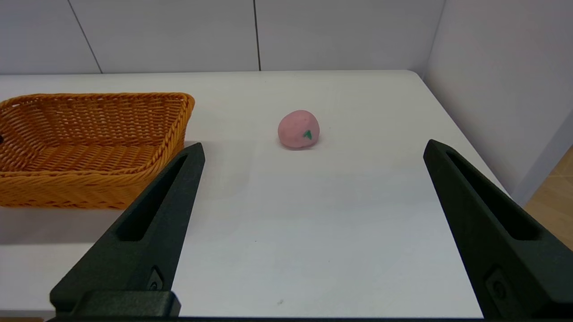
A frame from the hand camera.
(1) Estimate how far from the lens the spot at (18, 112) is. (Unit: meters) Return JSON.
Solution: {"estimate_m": 0.417}
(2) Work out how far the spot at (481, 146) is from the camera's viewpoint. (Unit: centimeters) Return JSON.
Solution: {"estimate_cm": 45.0}
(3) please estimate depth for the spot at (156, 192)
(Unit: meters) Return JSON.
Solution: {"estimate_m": 0.093}
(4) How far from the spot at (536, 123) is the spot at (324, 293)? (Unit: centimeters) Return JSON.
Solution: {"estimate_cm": 32.5}
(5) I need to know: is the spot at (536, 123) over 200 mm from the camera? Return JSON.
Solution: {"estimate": true}
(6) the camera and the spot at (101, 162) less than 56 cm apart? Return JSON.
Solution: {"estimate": true}
